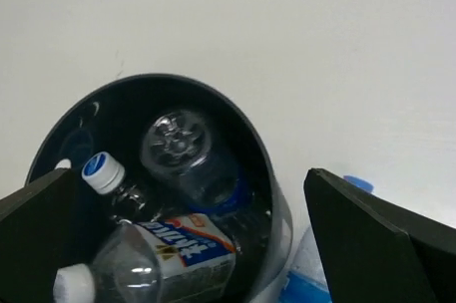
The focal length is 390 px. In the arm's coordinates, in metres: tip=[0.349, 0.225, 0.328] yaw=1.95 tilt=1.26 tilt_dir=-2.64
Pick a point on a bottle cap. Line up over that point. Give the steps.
Bottle cap: pixel (103, 172)
Spot straight below the gripper: (295, 242)
Gap right in the picture ≈ -0.130 m
Gap up in the picture ≈ 0.046 m
Picture right, in the arm's axes = (cos(yaw), sin(yaw)) = (cos(1.95), sin(1.95)) = (-0.370, 0.929)
Picture up, in the arm's axes = (-sin(yaw), cos(yaw)) = (-0.929, -0.370)
Move = gap right × picture right + gap up × picture up = -0.130 × (-0.370, 0.929) + 0.046 × (-0.929, -0.370) = (0.005, -0.138) m
New position = tip + move = (0.349, 0.225) + (0.005, -0.138) = (0.354, 0.087) m
Distance to move = √(0.005² + (-0.138)²) = 0.138 m
Already lined up (within 0.02 m)? 0.138 ≥ 0.02, so no
